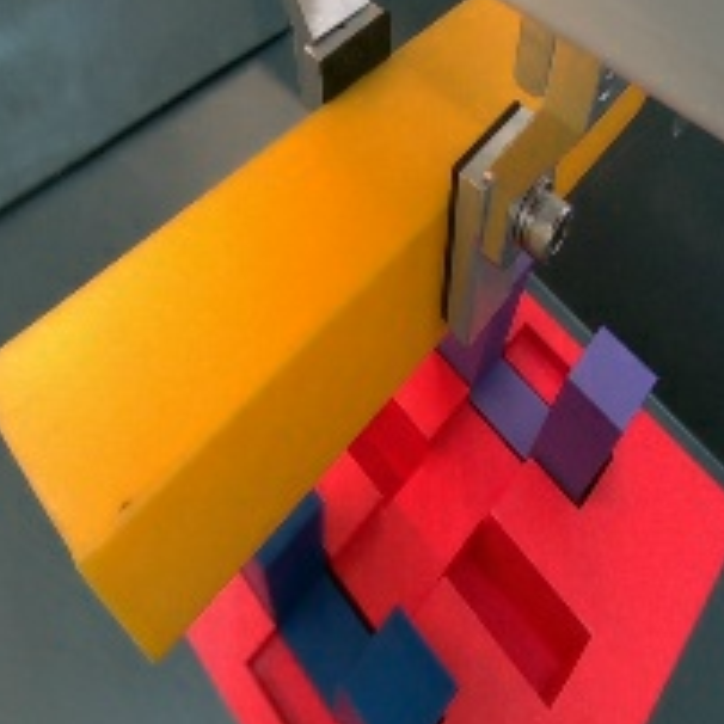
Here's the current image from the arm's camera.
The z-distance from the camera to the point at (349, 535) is 0.267 meters.
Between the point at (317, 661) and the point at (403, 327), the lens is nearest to the point at (403, 327).
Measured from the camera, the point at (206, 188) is 0.428 meters away.
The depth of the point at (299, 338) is 0.095 meters.
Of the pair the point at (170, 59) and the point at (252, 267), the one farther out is the point at (170, 59).
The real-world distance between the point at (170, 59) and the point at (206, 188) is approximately 0.096 meters.
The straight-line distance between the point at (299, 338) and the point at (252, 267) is 0.016 meters.
